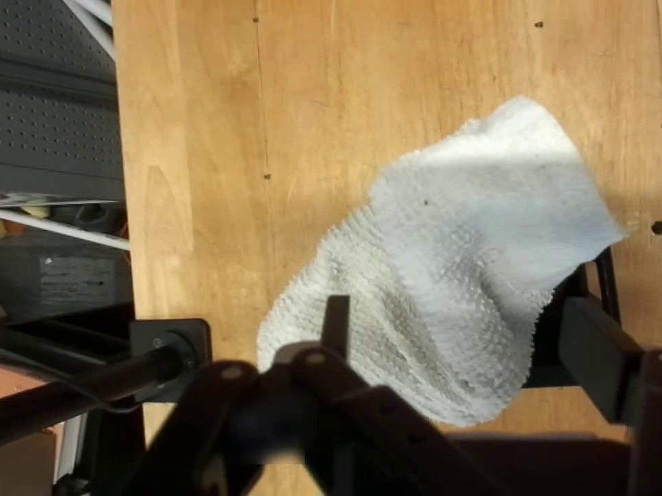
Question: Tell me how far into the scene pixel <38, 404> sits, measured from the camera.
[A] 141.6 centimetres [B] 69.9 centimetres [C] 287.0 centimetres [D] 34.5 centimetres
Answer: [D]

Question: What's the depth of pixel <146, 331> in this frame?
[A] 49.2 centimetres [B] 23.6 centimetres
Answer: [A]

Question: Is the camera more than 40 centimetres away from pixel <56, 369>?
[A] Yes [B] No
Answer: [A]

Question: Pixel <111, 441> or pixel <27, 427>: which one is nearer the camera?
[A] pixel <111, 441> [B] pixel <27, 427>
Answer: [B]

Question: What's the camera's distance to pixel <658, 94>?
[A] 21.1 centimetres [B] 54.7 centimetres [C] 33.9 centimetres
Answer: [C]

